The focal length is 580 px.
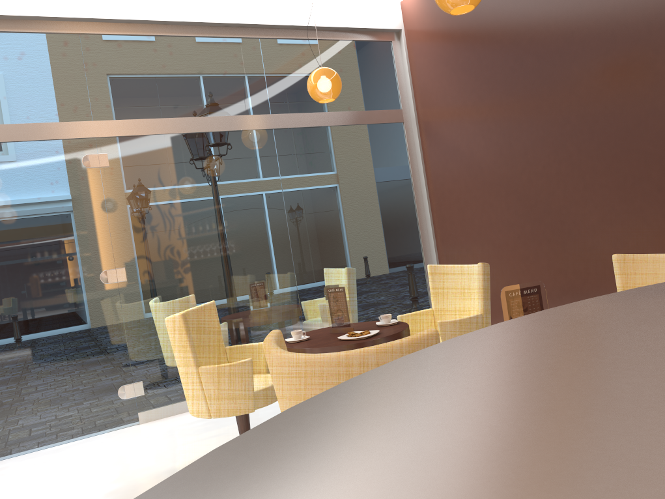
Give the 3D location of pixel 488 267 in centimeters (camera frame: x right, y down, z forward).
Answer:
(108, 12, 399)

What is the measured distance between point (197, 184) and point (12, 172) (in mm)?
1495

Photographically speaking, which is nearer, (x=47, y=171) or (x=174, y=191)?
(x=47, y=171)

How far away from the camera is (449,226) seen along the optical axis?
611 cm

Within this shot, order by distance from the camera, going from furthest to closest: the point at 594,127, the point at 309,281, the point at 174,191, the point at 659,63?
1. the point at 309,281
2. the point at 174,191
3. the point at 594,127
4. the point at 659,63

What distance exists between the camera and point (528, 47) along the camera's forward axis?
4.81 metres

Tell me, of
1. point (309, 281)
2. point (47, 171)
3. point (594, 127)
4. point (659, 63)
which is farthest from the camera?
point (309, 281)

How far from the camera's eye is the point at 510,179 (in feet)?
17.1

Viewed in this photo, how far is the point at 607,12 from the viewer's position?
13.3 feet

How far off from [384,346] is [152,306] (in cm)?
390

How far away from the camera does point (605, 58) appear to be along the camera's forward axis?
13.6 feet

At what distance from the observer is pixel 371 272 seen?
6.08m

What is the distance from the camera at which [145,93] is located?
5.16 m

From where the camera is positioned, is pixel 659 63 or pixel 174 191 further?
pixel 174 191

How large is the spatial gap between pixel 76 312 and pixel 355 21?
3959 mm

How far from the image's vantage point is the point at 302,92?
585 centimetres

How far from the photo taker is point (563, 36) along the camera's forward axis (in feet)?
14.7

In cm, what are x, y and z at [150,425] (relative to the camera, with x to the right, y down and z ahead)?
(-155, 149, 491)

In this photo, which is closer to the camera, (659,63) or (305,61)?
(659,63)

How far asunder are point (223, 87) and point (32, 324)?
2.68 metres

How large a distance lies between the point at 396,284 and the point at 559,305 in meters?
1.80

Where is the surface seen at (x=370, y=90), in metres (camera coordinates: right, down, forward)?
(0.41, -1.71, 6.20)

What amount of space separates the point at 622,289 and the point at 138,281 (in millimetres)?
3800
